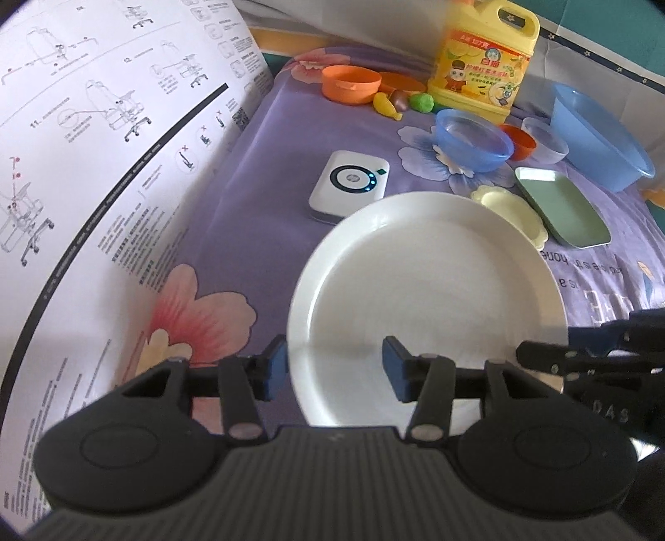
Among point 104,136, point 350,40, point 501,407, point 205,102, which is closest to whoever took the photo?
point 501,407

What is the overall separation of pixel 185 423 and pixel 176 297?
183 millimetres

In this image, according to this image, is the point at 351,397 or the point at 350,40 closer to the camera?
the point at 351,397

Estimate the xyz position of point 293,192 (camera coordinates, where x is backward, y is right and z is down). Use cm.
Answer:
(-28.5, -3.9, -7.1)

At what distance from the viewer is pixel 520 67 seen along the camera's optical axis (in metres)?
0.346

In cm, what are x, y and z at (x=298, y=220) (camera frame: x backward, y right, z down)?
(-26.5, -3.2, -4.1)

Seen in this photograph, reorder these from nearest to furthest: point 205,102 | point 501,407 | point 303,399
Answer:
point 501,407 < point 303,399 < point 205,102

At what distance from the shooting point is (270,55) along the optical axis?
516 millimetres

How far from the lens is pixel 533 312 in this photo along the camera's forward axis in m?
0.177

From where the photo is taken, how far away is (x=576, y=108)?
1.502ft

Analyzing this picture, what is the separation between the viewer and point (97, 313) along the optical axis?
0.185 metres

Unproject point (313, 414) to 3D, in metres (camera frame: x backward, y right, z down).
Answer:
(-0.145, -0.011, 0.074)

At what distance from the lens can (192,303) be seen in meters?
0.216

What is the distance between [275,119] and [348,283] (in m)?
0.283

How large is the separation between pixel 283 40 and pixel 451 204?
535 mm

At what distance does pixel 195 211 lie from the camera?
296 mm

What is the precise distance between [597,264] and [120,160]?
0.531m

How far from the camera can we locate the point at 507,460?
0.046 metres

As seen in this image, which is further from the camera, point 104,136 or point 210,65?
point 210,65

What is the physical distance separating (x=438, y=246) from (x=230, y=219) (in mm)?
175

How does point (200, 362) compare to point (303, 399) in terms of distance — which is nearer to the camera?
point (303, 399)

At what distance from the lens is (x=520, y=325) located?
0.577 feet

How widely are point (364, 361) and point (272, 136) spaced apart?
0.937ft
